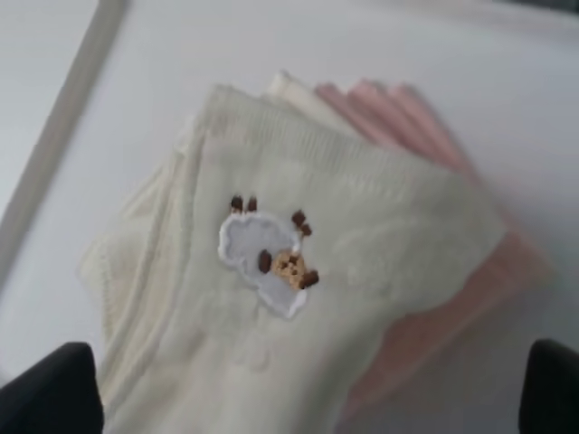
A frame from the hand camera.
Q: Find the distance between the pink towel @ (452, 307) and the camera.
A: 22.7 cm
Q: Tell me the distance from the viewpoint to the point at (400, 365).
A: 23.1 cm
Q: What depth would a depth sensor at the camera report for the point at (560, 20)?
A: 23.2 cm
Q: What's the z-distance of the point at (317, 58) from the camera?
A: 26.7 cm
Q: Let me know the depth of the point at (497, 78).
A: 23.8 cm
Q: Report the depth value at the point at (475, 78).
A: 24.1 cm
